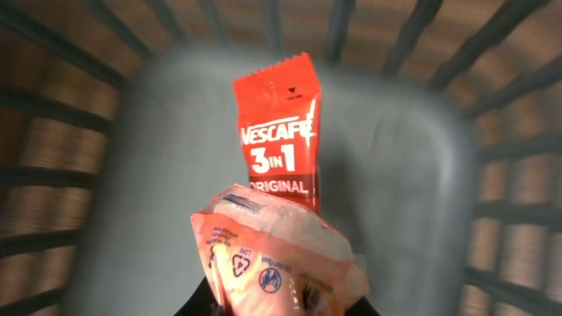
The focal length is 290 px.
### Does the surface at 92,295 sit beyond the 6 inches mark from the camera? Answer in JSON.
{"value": true}

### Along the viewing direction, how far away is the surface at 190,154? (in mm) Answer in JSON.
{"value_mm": 197}

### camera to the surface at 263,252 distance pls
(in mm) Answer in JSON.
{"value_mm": 64}

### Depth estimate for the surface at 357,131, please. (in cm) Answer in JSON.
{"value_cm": 18.4}

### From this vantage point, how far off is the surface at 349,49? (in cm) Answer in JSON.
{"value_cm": 17.1}

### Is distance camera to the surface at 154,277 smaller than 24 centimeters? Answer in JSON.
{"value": true}

